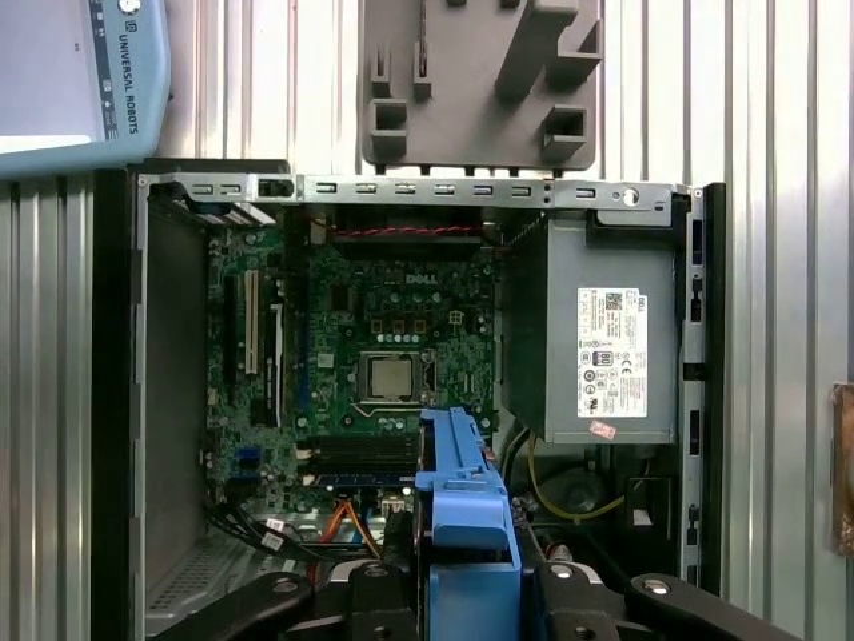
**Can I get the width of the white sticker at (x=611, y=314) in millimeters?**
41 mm

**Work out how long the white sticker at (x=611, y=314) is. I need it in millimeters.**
76 mm

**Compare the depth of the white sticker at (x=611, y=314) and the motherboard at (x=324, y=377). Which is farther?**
the motherboard

